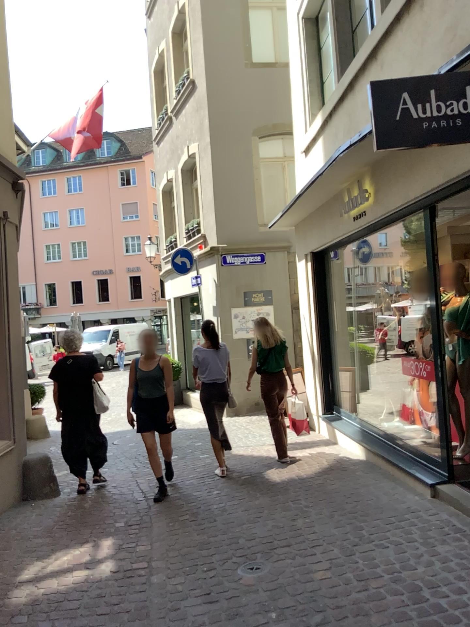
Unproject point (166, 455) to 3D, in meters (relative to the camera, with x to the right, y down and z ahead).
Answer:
(-0.65, 1.35, 4.88)

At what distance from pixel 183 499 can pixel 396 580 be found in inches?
95.4

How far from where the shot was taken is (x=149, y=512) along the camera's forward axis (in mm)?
4582

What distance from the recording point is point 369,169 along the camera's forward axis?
14.8 feet

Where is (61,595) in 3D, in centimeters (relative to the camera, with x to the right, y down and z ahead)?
(-100, 163, 299)

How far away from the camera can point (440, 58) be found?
134 inches

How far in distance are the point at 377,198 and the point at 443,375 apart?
1.65 m

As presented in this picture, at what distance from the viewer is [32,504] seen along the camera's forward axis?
4945 millimetres

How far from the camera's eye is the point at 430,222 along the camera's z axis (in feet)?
13.4

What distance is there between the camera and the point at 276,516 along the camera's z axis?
4.03 m

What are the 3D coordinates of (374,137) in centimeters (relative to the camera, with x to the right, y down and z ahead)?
(75, -94, 280)

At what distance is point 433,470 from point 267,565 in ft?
5.99

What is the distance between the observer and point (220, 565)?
3.27m

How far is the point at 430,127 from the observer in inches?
107

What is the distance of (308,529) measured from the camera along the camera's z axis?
369cm

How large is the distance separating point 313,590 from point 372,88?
2736mm
